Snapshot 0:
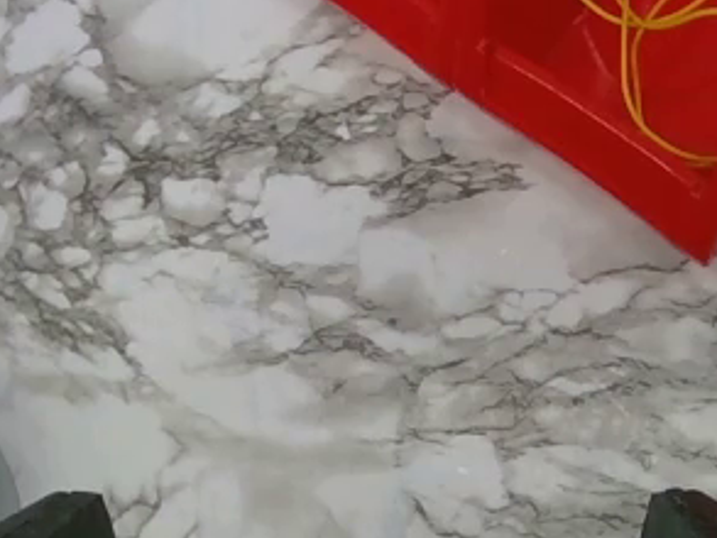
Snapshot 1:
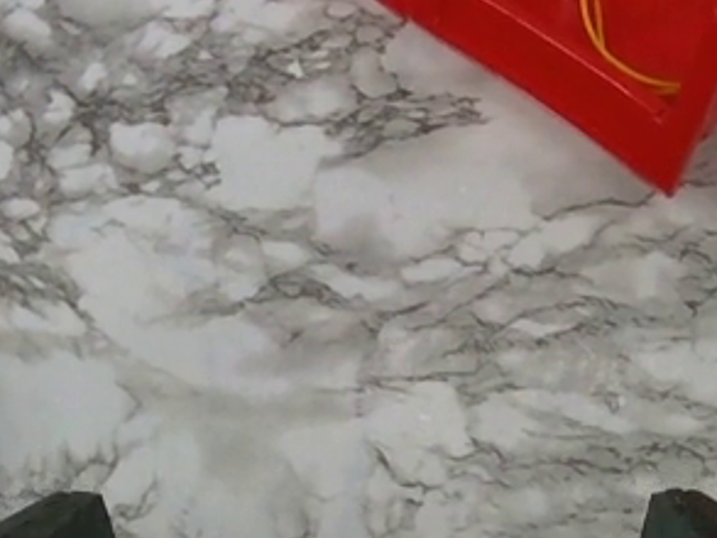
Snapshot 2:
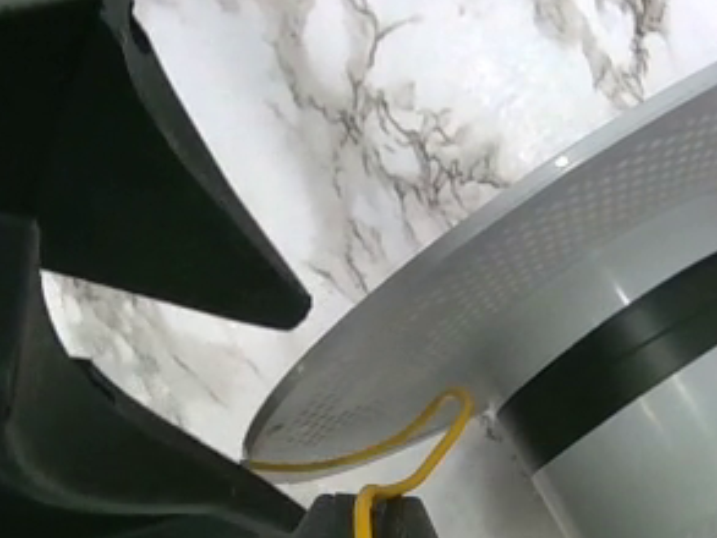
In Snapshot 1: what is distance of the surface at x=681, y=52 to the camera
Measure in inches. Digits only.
13.4
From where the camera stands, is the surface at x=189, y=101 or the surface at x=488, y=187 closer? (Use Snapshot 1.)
surface at x=488, y=187
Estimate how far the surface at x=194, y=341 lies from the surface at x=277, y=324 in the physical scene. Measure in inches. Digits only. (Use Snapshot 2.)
6.7
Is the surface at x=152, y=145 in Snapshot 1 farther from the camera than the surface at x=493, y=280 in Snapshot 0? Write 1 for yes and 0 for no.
1
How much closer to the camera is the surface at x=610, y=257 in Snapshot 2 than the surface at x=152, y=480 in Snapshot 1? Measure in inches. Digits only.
8.5
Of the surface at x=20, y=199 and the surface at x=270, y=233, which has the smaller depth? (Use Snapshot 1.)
surface at x=270, y=233
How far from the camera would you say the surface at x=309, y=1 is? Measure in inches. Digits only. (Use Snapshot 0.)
18.2
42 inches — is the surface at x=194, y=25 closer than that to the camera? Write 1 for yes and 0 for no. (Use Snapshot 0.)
1
